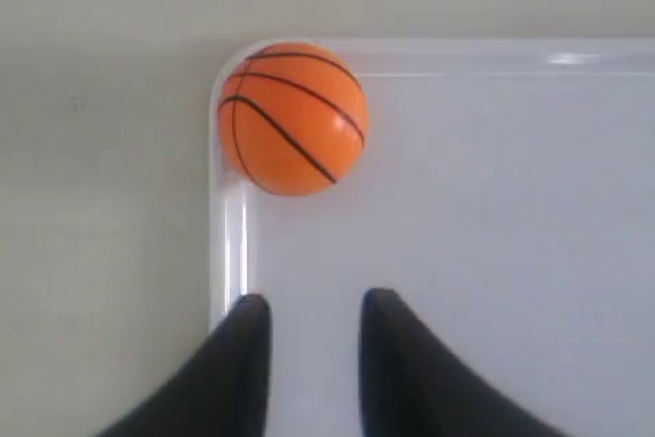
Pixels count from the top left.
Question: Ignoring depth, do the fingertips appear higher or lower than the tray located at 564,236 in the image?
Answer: lower

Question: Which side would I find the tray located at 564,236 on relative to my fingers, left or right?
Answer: right

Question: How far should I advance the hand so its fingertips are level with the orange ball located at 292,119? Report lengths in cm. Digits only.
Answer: 13.3

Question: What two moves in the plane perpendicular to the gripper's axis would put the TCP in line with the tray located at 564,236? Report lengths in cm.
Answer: right 11.0 and down 5.3

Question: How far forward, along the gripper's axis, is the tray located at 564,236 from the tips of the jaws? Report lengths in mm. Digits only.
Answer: 175

